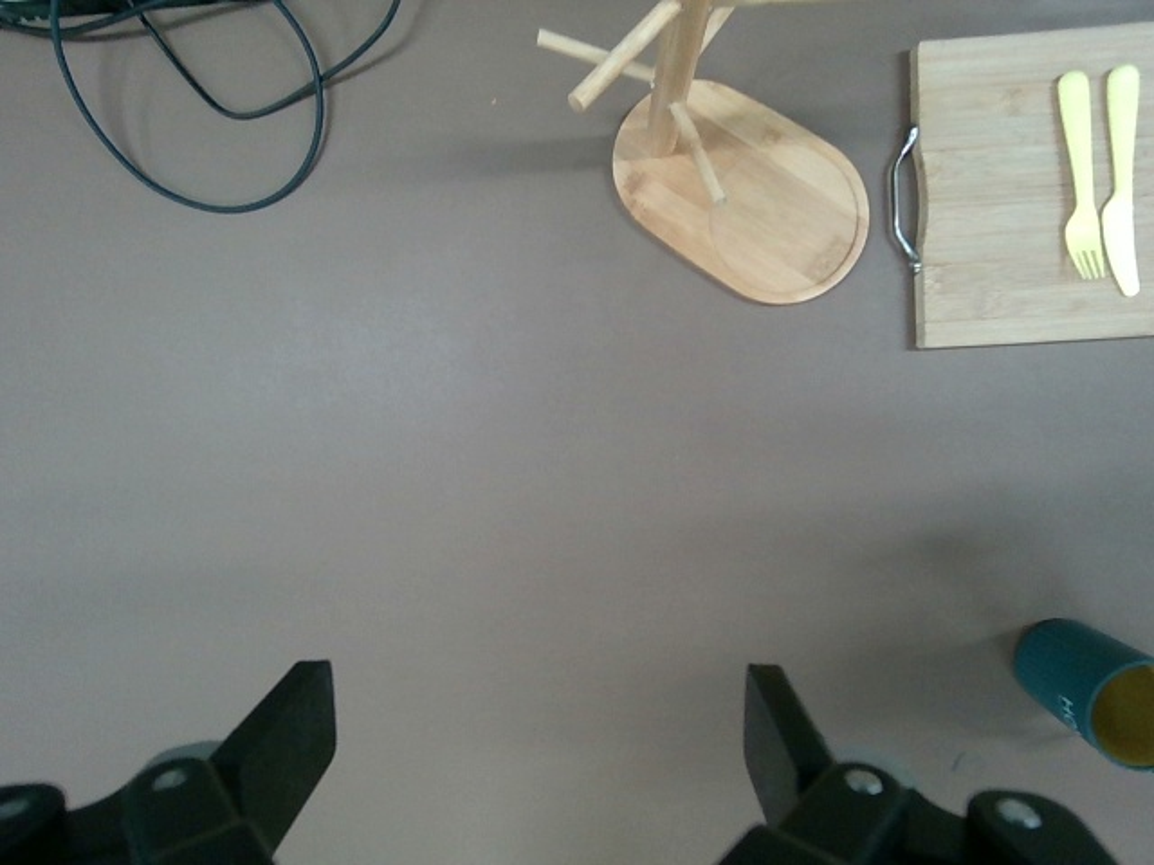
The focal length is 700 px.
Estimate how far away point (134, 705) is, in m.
0.631
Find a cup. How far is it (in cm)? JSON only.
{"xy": [1088, 676], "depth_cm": 51.0}
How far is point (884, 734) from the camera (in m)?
0.604
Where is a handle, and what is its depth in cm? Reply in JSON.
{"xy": [1071, 85], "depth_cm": 53.2}
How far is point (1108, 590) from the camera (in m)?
0.586
